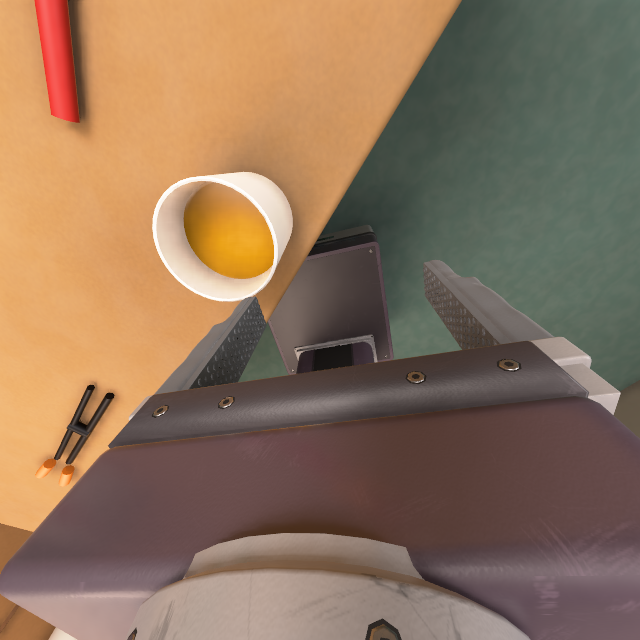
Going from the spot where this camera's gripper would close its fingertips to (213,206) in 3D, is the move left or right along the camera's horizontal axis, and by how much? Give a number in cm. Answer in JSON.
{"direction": "left", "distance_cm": 9.5}

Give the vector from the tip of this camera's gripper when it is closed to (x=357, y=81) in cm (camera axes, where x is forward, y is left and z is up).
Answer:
(2.8, -1.6, 17.0)

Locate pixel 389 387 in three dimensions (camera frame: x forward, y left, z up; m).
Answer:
(0.066, -0.017, -0.016)

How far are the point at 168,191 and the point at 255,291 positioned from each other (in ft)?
0.27

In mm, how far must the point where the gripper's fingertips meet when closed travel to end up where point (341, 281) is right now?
644

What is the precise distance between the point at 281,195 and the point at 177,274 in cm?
11.2

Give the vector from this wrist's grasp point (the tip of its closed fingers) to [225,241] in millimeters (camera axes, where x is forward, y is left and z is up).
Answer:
(41, 91, 49)

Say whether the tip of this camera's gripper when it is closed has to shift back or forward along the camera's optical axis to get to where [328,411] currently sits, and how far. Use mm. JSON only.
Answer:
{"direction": "back", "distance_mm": 121}

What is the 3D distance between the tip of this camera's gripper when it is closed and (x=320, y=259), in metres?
0.62

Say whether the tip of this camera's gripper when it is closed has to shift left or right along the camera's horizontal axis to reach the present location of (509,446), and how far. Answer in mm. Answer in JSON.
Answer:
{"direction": "right", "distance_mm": 19}

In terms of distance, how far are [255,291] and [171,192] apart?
0.08 meters

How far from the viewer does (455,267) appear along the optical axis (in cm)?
102.7

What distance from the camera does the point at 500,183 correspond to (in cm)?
87.7

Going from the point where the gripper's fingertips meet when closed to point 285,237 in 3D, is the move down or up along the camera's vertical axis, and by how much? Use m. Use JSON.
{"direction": "up", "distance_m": 0.051}

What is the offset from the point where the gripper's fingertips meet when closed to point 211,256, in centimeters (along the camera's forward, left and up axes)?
(4.8, 10.5, 3.8)

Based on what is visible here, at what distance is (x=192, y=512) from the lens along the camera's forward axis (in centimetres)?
4.9

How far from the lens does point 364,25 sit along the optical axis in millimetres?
197

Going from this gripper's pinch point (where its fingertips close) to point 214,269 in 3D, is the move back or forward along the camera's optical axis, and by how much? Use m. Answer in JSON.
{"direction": "forward", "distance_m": 0.054}

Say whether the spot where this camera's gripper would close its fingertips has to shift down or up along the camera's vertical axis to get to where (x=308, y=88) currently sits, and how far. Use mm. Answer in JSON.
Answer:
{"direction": "up", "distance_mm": 167}

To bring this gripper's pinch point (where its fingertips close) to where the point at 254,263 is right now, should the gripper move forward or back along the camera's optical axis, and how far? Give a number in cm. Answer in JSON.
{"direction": "forward", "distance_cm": 5.0}
